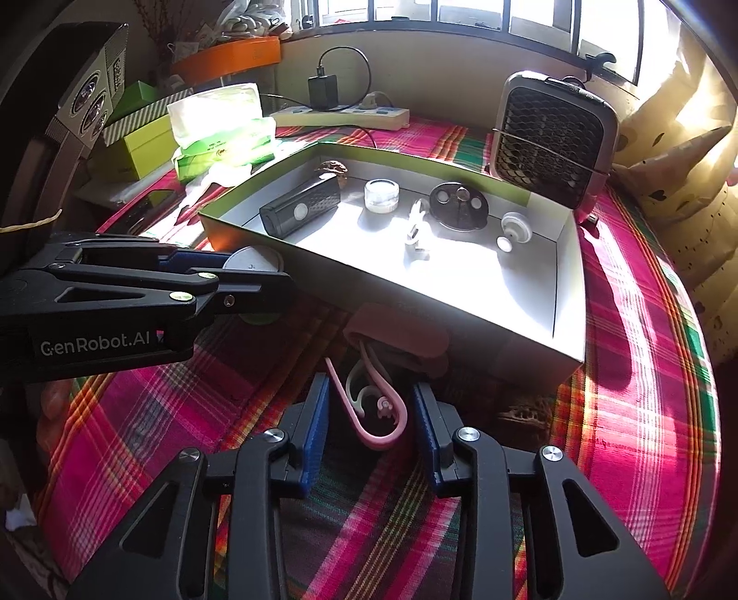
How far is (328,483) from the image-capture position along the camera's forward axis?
100 mm

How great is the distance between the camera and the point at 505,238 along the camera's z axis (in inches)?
7.65

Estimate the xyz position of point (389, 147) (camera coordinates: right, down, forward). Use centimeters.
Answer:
(3.0, -20.6, 31.7)

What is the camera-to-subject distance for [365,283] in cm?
12.6

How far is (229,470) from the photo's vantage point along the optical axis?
0.06m

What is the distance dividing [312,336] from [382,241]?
0.09 m

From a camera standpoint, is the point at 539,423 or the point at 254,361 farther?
the point at 254,361

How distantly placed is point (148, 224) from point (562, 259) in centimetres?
39.5

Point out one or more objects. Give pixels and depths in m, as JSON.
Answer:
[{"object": "pink hook", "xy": [398, 419], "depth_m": 0.104}]

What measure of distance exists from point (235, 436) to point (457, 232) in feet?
0.63

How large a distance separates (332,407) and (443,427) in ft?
0.19

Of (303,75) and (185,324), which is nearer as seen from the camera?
(185,324)

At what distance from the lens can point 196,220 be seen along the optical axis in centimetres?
22.8

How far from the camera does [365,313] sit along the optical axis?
0.13 metres

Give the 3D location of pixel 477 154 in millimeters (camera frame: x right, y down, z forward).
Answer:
(149, -209, 321)

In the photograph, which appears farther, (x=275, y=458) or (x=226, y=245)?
(x=226, y=245)

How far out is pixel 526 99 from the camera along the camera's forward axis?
164 millimetres

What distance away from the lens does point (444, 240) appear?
0.625ft
